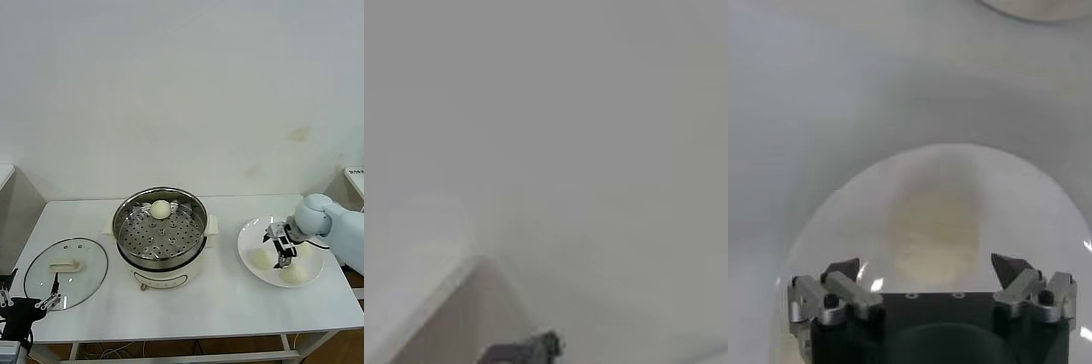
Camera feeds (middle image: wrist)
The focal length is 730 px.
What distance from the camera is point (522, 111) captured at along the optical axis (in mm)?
782

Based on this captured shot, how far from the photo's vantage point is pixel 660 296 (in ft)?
2.544

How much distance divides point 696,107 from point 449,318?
14.67 inches

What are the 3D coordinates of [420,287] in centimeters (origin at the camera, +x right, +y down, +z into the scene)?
(-12.3, 10.7, 77.8)

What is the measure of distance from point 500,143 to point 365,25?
0.621ft

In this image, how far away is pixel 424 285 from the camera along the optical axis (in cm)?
78.3

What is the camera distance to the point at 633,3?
2.359 feet

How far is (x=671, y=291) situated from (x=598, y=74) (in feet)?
0.790

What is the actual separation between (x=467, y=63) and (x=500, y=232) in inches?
7.24

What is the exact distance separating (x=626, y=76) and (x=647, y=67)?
2.3 cm

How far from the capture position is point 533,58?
765 millimetres

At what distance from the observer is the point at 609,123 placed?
29.68 inches

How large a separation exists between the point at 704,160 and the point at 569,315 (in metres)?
0.232

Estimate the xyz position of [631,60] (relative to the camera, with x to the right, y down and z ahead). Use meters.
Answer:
(0.088, -0.121, 0.733)

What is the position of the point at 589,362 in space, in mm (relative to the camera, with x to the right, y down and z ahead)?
(51, 201, 821)

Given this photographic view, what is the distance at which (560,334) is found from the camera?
82.4 centimetres

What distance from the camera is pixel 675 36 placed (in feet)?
2.338

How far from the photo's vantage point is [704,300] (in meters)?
0.760

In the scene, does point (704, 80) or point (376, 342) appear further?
point (704, 80)
